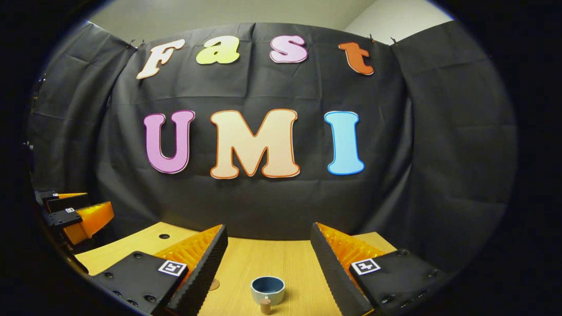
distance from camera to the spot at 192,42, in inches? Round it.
23
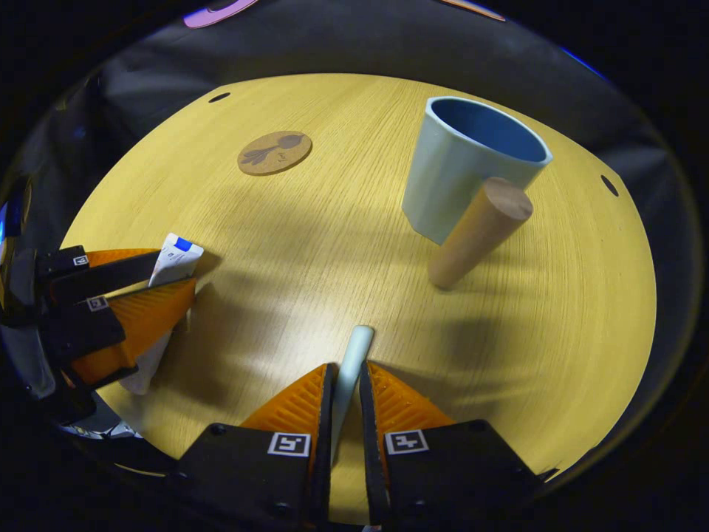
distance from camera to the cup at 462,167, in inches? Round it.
4
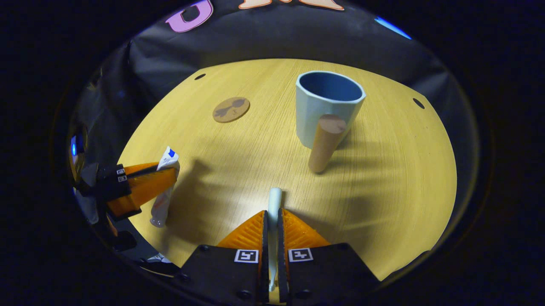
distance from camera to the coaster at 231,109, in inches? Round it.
10
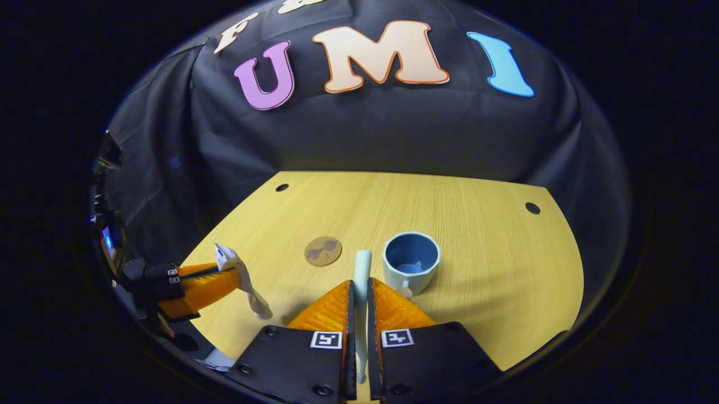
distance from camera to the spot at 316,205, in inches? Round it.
20
